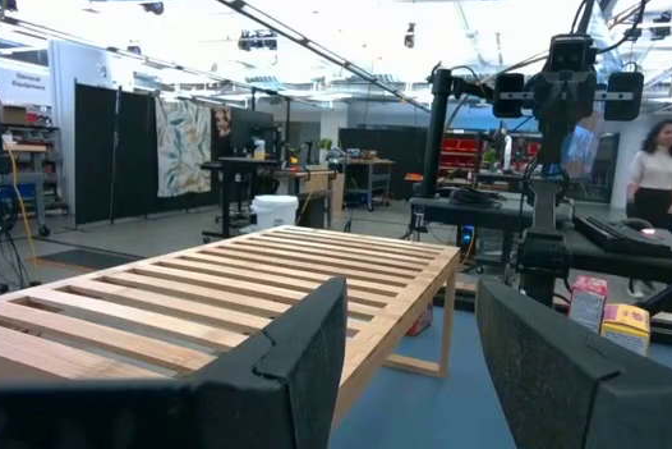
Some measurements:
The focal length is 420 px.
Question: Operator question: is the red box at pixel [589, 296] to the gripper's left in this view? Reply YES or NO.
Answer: NO

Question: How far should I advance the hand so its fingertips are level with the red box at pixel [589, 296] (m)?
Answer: For the fingertips to be even with the red box at pixel [589, 296], the arm must advance 0.241 m.

